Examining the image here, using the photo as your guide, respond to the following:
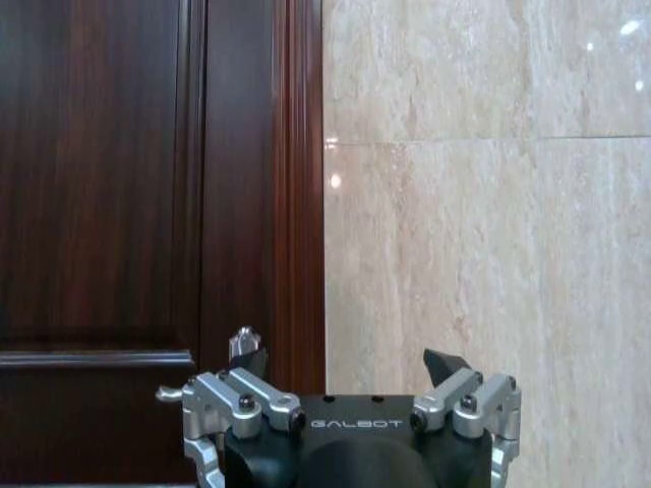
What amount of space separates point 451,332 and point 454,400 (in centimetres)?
24.3

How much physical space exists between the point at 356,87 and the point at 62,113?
17.89 inches

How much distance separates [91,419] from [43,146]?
315 mm

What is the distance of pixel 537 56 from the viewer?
37.4 cm

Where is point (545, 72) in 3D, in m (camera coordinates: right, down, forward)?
(0.246, -0.150, 0.372)

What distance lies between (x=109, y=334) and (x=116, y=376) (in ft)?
0.15

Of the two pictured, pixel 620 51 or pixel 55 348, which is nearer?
pixel 620 51

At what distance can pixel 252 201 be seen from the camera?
0.48 meters

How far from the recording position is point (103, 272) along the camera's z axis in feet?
1.59

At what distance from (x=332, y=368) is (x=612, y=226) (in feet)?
1.07

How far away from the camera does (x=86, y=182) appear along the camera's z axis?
1.618ft

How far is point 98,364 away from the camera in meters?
0.47

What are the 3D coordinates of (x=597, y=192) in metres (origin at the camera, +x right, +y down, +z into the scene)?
(0.295, -0.047, 0.360)

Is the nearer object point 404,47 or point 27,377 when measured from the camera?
point 404,47

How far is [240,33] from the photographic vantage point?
0.50 meters

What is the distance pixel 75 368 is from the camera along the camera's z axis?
0.48m

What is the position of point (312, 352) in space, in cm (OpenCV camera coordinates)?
(-1.7, 8.0, 34.5)

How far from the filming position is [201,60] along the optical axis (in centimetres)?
49.6

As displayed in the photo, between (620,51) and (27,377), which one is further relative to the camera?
(27,377)

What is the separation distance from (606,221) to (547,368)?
0.14m

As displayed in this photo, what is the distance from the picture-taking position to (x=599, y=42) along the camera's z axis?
14.59 inches
